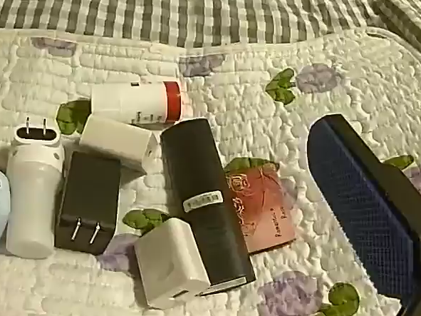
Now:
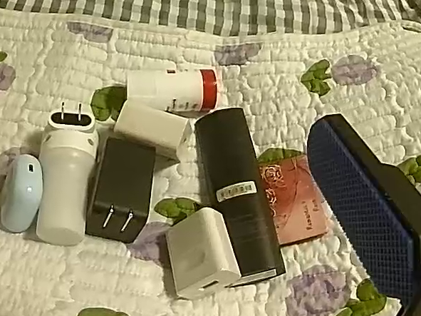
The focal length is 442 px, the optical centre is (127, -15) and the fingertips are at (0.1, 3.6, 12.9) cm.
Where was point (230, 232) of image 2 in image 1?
[198, 242]
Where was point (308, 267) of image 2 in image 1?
[278, 274]
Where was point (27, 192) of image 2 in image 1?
out of view
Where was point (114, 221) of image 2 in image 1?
[82, 234]
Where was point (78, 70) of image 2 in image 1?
[42, 85]
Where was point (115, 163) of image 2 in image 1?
[81, 177]
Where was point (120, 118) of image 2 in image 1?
[85, 132]
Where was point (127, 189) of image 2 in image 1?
[93, 202]
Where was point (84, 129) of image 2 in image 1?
[50, 143]
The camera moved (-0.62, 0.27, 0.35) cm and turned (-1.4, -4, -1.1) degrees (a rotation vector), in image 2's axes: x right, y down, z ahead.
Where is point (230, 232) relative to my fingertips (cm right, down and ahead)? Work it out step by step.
In image 1: (198, 242)
Lens distortion: too large to triangulate
Depth ≈ 25.6 cm
Right of the camera ≈ 6.9 cm
Down from the camera ≈ 16.5 cm
From the fingertips = (right, down, depth) - fingertips = (6.9, 16.5, 25.6) - (0.1, 3.6, 12.9) = (6.8, 12.9, 12.7) cm
Between the fingers? no
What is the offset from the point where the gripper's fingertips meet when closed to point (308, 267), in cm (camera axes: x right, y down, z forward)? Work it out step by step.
In image 1: (278, 274)
Lens distortion: too large to triangulate
Depth ≈ 23.8 cm
Right of the camera ≈ 12.4 cm
Down from the camera ≈ 19.3 cm
From the fingertips = (right, down, depth) - fingertips = (12.4, 19.3, 23.8) - (0.1, 3.6, 12.9) = (12.3, 15.7, 10.9) cm
Between the fingers? no
